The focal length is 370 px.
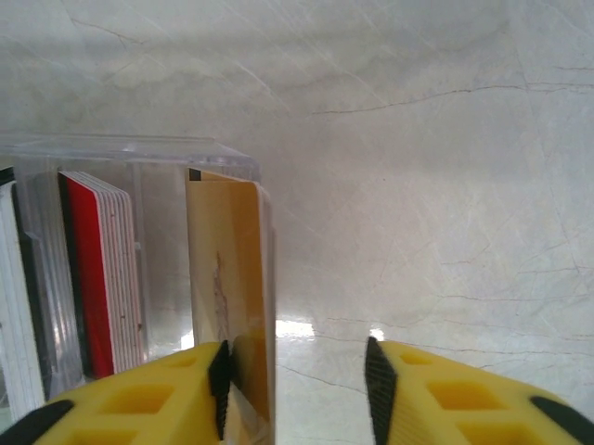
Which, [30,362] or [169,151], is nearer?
[30,362]

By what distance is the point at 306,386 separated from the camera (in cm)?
17.5

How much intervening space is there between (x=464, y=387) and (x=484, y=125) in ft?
0.370

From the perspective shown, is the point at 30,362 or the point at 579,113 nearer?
the point at 30,362

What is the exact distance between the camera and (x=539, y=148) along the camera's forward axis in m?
0.148

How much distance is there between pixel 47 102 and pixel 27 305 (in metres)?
0.083

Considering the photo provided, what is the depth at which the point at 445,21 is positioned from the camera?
136 millimetres

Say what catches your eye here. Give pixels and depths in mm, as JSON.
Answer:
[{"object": "red cards", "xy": [93, 269], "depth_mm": 102}, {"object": "orange-tan card", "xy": [227, 278], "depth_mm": 89}]

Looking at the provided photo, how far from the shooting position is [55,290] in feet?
0.373

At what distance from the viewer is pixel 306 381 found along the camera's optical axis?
0.175 m

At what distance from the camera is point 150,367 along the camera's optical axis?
0.076 m

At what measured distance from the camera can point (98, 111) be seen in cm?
14.3

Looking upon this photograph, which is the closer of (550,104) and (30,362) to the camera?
(30,362)

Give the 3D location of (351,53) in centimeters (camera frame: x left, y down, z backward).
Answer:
(-2.2, -6.5, -13.8)

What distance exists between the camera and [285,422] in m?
0.181

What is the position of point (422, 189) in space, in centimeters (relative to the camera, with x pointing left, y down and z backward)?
(-5.4, -1.4, -15.2)

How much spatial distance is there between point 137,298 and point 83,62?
0.099 metres

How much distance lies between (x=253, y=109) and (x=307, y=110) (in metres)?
0.021
